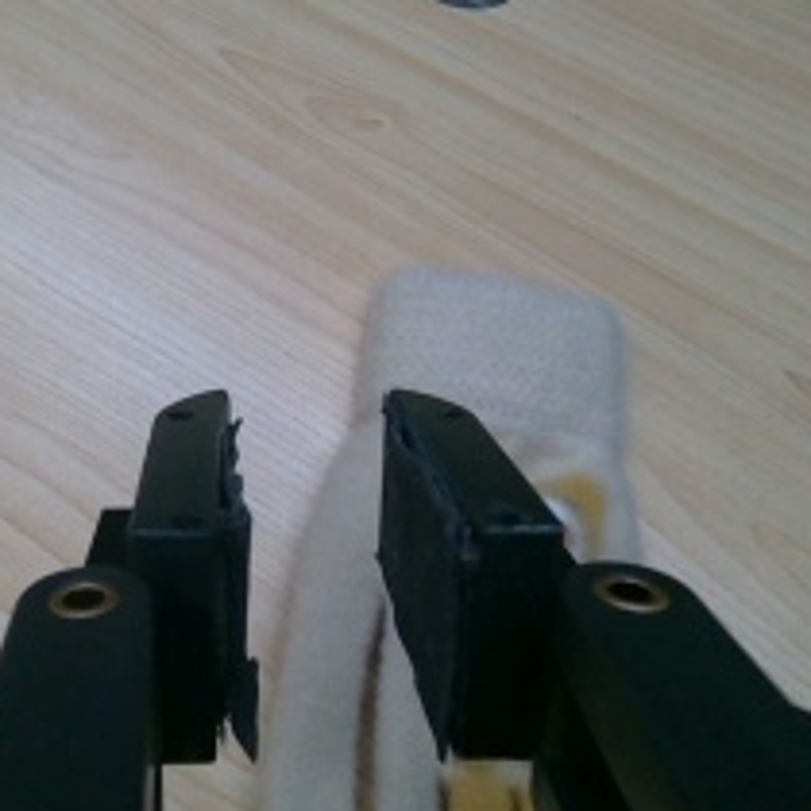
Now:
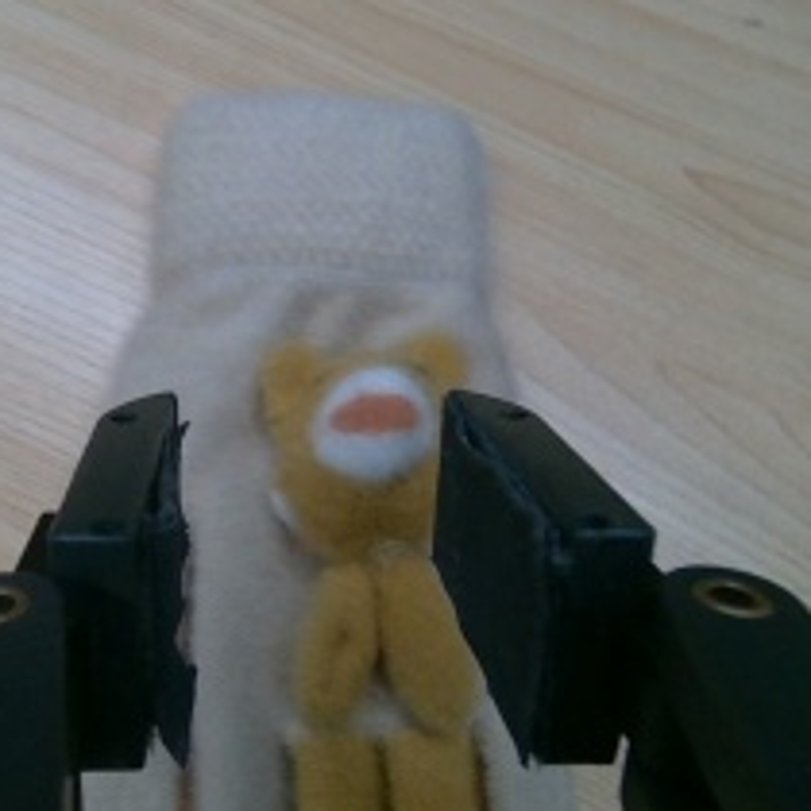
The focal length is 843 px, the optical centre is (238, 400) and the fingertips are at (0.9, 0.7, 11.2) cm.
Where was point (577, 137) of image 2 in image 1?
[700, 334]
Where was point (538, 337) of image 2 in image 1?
[657, 491]
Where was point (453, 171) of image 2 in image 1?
[603, 353]
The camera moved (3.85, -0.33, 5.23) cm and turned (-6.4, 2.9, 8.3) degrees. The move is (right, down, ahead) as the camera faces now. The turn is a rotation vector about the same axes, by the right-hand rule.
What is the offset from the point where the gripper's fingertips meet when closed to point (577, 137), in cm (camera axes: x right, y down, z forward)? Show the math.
Same point in image 1: (700, 334)
Lens distortion: small
Corrected for the turn = (700, 334) rotated by (6.4, -2.9, -8.3) degrees = (633, 178)
Shift in x = 633 − 577 = 56 px
Pixels from centre = 633 − 238 = 395 px
Depth = (focal length × move right − pixels from centre × move ahead) / shift = (843 × 3.85 − 395 × 5.23) / 56 = (3245.55 − 2065.85) / 56 = 1179.7 / 56 = 21.1 cm
Right of the camera ≈ 8.6 cm
Down from the camera ≈ -6.7 cm
From the fingertips = (right, down, depth) − fingertips = (8.6, -6.7, 21.1) − (0.9, 0.7, 11.2) = (7.7, -7.4, 9.9) cm
If I closed now, would that point be between the fingertips? no
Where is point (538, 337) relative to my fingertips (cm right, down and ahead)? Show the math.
Same point in image 1: (657, 491)
Lens distortion: small
Corrected for the turn = (657, 491) rotated by (6.4, -2.9, -8.3) degrees = (606, 339)
Shift in x = 606 − 538 = 68 px
Pixels from centre = 606 − 238 = 368 px
Depth = (focal length × move right − pixels from centre × move ahead) / shift = (843 × 3.85 − 368 × 5.23) / 68 = (3245.55 − 1924.64) / 68 = 1320.91 / 68 = 19.4 cm
Right of the camera = (x − centre x) × depth / focal length = (538 − 238) × 19.4 / 843 = 6.9 cm
Down from the camera = (y − centre y) × depth / focal length = (337 − 400) × 19.4 / 843 = -1.4 cm
From the fingertips = (right, down, depth) − fingertips = (6.9, -1.4, 19.4) − (0.9, 0.7, 11.2) = (6.0, -2.1, 8.2) cm
If I closed now, would that point be between the fingertips? no
